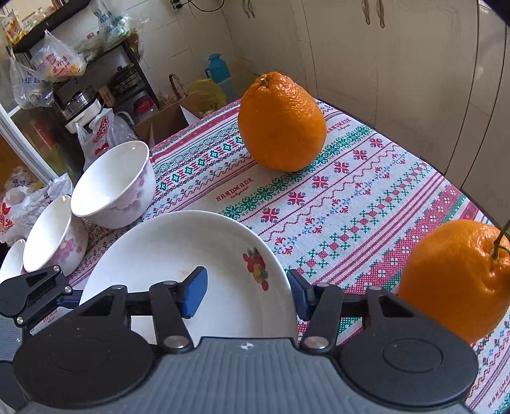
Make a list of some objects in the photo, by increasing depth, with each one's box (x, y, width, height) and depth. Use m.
white plate: [81, 211, 216, 134]; 0.146 m
orange fruit: [238, 72, 89, 100]; 0.178 m
white floral bowl: [23, 195, 65, 81]; 0.250 m
white floral bowl: [71, 141, 85, 88]; 0.272 m
white cabinet: [303, 0, 79, 125]; 0.711 m
metal cooking pot: [60, 86, 36, 36]; 0.953 m
cardboard box: [134, 94, 67, 51]; 0.969 m
plastic bag: [75, 108, 63, 63]; 1.010 m
metal cooking pot: [109, 64, 32, 32]; 1.117 m
black metal rack: [54, 38, 106, 70]; 1.125 m
blue plastic jug: [205, 54, 25, 29]; 1.338 m

